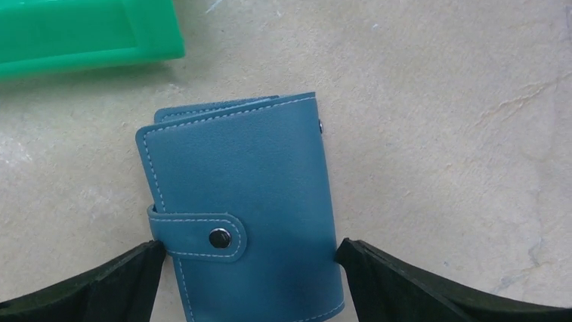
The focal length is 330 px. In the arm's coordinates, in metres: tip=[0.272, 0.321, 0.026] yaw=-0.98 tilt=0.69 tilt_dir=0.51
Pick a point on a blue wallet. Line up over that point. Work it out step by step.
Blue wallet: at (232, 153)
Where the gripper would land: (253, 237)
Offset right in the picture ≈ -0.008 m
Offset up in the picture ≈ 0.038 m
Picture right, in the arm's axes = (cos(yaw), sin(yaw)) = (cos(-0.98), sin(-0.98)) = (0.557, -0.830)
Picture up, in the arm's axes = (-sin(yaw), cos(yaw)) = (0.830, 0.557)
Move = offset right × picture right + offset up × picture up = -0.008 × (0.557, -0.830) + 0.038 × (0.830, 0.557) = (0.027, 0.028) m
New position = tip + move = (0.272, 0.321) + (0.027, 0.028) = (0.299, 0.349) m
Distance to move = √(0.027² + 0.028²) = 0.039 m
Lined up to begin with (within 0.02 m)? 0.039 ≥ 0.02, so no
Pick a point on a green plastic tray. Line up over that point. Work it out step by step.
Green plastic tray: at (5, 35)
Where the gripper would land: (253, 237)
Offset right in the picture ≈ -0.083 m
Offset up in the picture ≈ 0.079 m
Picture right, in the arm's axes = (cos(yaw), sin(yaw)) = (cos(-0.98), sin(-0.98)) = (0.557, -0.830)
Picture up, in the arm's axes = (-sin(yaw), cos(yaw)) = (0.830, 0.557)
Move = offset right × picture right + offset up × picture up = -0.083 × (0.557, -0.830) + 0.079 × (0.830, 0.557) = (0.019, 0.113) m
New position = tip + move = (0.272, 0.321) + (0.019, 0.113) = (0.291, 0.434) m
Distance to move = √(0.019² + 0.113²) = 0.115 m
Lined up to begin with (within 0.02 m)? 0.115 ≥ 0.02, so no
